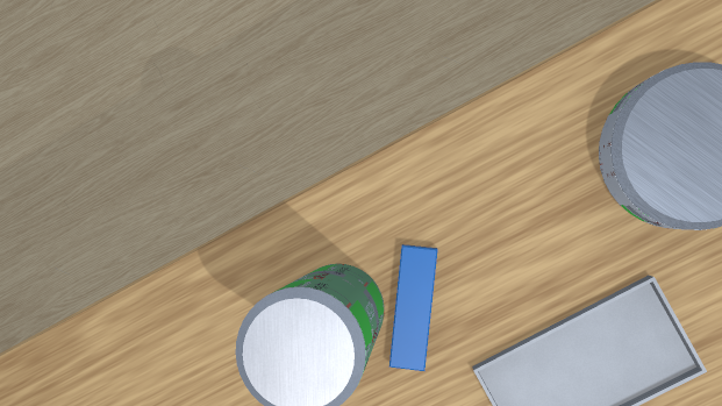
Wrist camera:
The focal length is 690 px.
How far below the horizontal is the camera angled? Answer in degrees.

85°

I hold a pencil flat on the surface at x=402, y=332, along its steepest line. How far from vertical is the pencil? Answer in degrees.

90°

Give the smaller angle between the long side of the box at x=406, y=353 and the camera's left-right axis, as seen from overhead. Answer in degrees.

84°

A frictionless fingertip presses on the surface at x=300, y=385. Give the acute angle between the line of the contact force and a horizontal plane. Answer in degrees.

90°

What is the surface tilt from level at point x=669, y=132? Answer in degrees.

0°

